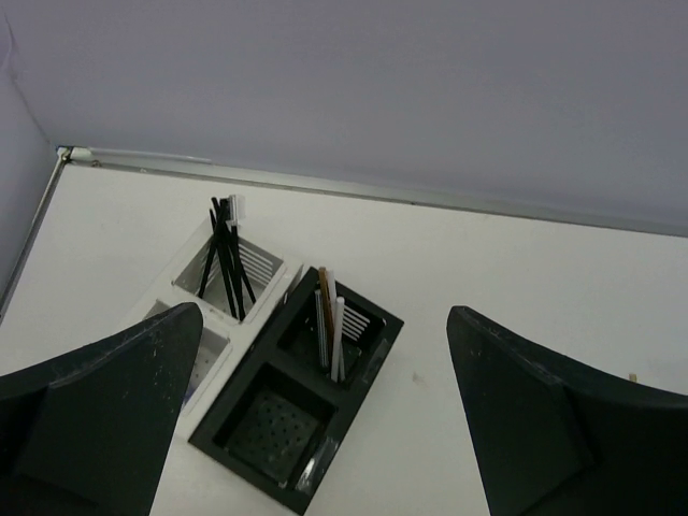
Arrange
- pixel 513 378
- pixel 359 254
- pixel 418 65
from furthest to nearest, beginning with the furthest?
pixel 359 254 → pixel 418 65 → pixel 513 378

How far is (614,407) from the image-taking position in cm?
6.0

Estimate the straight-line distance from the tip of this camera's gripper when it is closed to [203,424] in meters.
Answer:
0.24

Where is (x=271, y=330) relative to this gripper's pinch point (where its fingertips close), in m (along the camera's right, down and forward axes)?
(-0.056, 0.042, 0.228)

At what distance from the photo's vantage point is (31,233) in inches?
20.49

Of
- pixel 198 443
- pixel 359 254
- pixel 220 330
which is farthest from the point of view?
pixel 359 254

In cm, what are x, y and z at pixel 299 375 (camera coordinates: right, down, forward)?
(-3.5, 9.6, 36.4)

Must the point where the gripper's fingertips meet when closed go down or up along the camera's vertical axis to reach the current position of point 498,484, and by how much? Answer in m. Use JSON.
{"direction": "down", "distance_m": 0.038}

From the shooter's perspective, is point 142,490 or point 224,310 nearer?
point 142,490

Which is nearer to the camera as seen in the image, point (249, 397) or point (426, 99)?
point (249, 397)

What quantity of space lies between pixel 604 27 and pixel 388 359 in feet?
1.36

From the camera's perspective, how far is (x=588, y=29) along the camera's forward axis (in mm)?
408

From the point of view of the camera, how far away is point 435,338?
1.770 feet

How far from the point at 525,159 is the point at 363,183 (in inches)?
9.10

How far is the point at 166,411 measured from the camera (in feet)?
0.40

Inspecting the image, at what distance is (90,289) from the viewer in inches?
19.52

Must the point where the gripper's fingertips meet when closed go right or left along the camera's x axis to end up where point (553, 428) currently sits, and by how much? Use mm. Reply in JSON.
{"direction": "right", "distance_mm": 45}

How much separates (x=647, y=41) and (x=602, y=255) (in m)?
0.33

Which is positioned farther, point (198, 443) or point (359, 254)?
point (359, 254)

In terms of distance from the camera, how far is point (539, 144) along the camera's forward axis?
557 mm

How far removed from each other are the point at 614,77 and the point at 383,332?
38.0 cm

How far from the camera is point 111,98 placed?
1.675 feet

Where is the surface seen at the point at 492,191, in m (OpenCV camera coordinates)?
(0.240, -0.114, 0.657)

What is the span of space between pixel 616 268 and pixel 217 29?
0.64 m

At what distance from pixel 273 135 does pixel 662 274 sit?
625mm

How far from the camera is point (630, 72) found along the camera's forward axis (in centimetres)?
44.9

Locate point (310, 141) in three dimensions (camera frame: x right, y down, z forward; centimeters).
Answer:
(-4.0, -16.7, 57.1)
